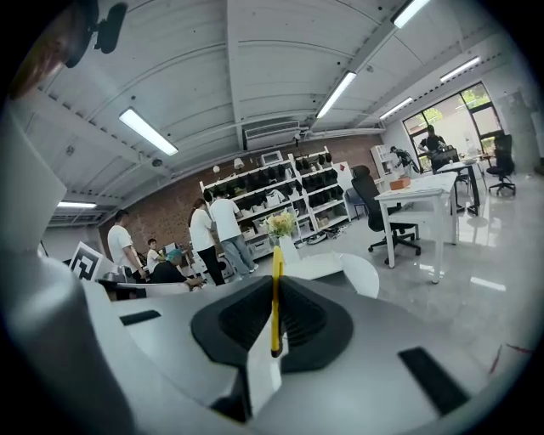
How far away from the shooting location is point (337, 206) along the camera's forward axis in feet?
10.744

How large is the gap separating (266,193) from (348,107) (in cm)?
324.2

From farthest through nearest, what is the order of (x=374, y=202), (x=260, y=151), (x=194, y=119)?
1. (x=260, y=151)
2. (x=194, y=119)
3. (x=374, y=202)

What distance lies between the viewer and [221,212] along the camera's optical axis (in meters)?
1.983

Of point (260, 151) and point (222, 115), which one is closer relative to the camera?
point (222, 115)

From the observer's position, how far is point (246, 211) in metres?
2.579

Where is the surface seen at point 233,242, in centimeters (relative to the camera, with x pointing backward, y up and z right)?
(-206.6, -48.0, -70.7)

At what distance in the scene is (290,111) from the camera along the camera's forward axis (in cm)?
235.1

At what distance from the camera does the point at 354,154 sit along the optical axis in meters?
3.671

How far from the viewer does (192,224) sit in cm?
185.1

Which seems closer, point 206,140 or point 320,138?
point 206,140

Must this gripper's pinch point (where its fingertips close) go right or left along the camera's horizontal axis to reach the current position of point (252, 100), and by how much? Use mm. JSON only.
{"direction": "left", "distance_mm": 385}

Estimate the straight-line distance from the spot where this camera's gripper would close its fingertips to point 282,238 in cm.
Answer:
51.2

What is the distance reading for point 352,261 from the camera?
529mm

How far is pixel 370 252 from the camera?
1480 millimetres

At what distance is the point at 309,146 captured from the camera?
134.60 inches

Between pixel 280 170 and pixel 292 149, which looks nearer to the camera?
pixel 280 170

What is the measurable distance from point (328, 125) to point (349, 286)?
444.5 centimetres

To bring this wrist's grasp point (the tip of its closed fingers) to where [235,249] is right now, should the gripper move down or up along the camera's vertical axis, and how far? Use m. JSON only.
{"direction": "down", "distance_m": 0.535}

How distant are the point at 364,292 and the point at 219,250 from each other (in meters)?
3.281

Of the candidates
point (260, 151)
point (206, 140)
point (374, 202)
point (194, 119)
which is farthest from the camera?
point (260, 151)

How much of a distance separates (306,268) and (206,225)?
6.198 ft

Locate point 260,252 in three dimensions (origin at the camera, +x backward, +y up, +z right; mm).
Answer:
(-2525, -787, -298)

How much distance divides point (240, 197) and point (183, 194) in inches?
70.31

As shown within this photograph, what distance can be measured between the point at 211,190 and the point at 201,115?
1414 mm

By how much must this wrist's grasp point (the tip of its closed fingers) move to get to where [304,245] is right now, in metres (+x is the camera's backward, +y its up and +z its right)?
(-2.564, -0.615, 0.647)

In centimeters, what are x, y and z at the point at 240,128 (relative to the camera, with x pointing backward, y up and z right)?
(-222.8, 172.1, -70.3)
